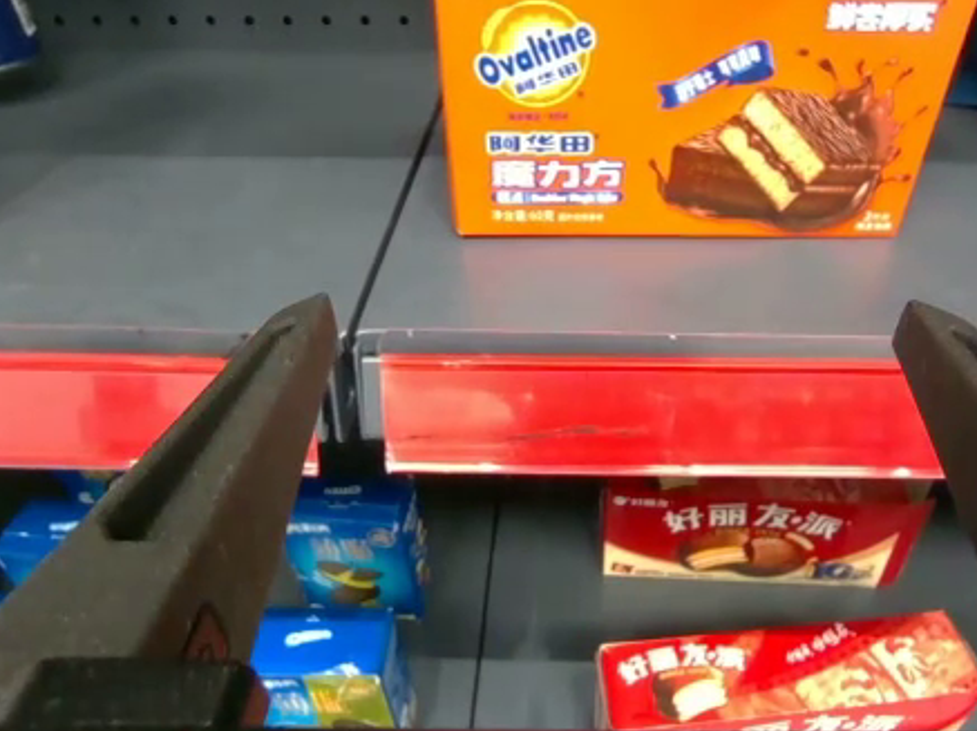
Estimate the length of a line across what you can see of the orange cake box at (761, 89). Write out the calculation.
Physical span ≈ 17.0 cm
Endpoints: (443, 89), (944, 89)
Apparent span = 944 - 443 = 501 px
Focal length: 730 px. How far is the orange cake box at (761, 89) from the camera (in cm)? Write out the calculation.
Distance = focal length · physical span / apparent span = 730 · 17.0 / 501 = 24.8 cm
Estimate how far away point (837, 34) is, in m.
0.236
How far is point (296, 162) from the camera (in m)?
0.341
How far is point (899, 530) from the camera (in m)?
0.534
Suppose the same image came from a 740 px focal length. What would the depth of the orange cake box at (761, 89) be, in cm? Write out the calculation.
Distance = focal length · physical span / apparent span = 740 · 17.0 / 501 = 25.1 cm
